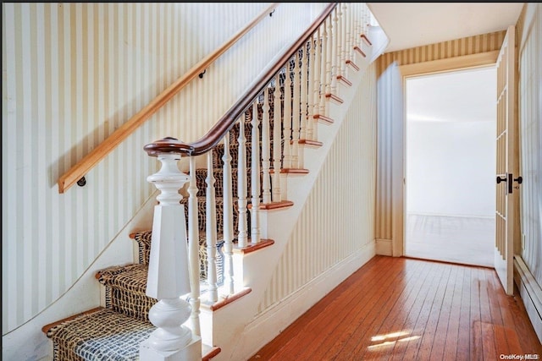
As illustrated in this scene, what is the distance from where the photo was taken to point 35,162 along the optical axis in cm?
156

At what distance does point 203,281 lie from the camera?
1678 mm

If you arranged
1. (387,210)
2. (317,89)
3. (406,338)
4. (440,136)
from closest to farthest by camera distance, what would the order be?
(406,338)
(317,89)
(387,210)
(440,136)

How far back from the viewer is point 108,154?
1869 mm

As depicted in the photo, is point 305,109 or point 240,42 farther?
point 240,42

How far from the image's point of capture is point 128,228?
201 centimetres

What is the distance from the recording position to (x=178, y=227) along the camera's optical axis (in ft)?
3.87

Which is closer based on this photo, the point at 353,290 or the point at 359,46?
the point at 353,290

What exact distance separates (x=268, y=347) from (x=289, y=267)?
0.48m

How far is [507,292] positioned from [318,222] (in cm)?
159

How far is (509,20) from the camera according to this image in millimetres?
2834

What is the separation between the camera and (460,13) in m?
2.72

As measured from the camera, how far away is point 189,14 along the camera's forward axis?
2477 millimetres

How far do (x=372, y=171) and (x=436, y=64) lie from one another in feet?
4.40

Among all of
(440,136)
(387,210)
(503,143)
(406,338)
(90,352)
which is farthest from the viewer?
(440,136)

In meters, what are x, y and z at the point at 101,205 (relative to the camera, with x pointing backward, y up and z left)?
(-1.86, -0.15, 1.02)

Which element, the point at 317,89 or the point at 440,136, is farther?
the point at 440,136

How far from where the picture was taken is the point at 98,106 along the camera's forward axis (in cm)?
185

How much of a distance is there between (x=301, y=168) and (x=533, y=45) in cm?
176

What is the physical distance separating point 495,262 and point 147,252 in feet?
10.5

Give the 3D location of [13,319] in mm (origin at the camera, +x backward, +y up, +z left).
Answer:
(-1474, -658, 1222)

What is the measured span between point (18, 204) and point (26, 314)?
1.79 ft

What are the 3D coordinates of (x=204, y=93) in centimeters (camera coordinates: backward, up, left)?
(-262, 74, 56)
